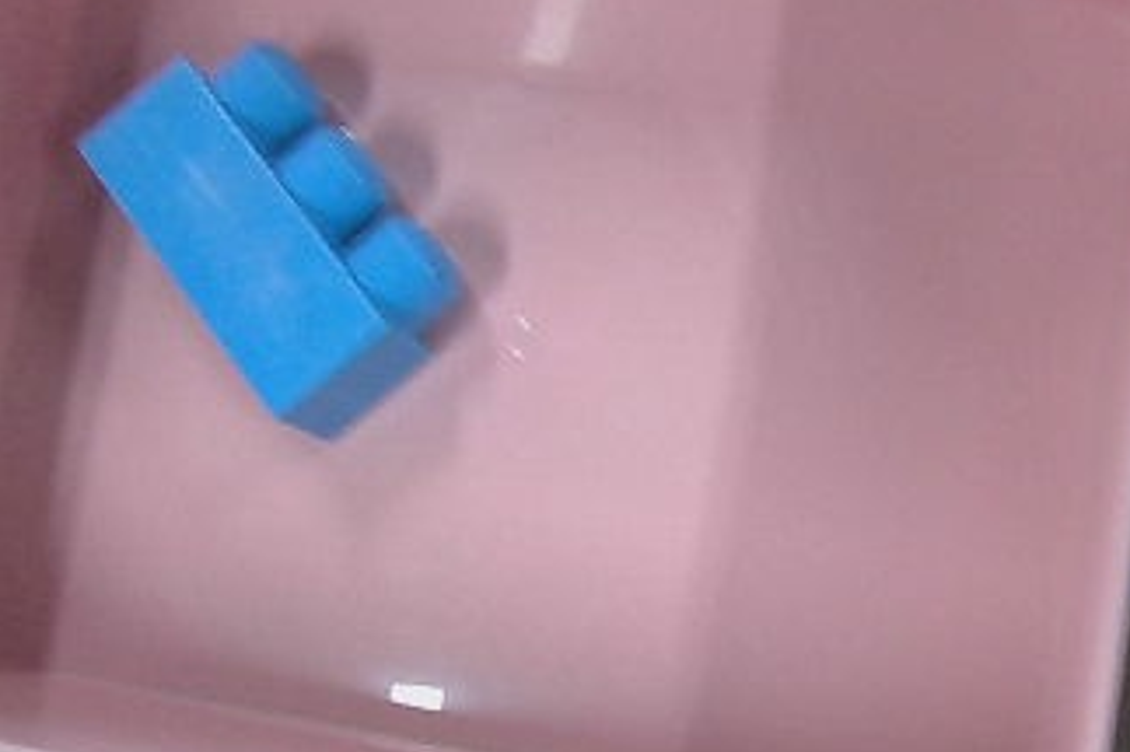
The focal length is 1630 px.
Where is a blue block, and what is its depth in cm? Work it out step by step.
Position in the image: (267, 211)
Endpoints: (158, 78), (398, 383)
Size in the image = sqrt((398 - 158)**2 + (383 - 78)**2) = 388 px
Physical size ~ 9.9 cm
Distance from the camera = focal length * physical size / size in the image = 1630 * 9.9 / 388 = 41.6 cm
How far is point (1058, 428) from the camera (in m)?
0.41
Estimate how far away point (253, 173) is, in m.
0.41
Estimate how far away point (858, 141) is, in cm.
43.0
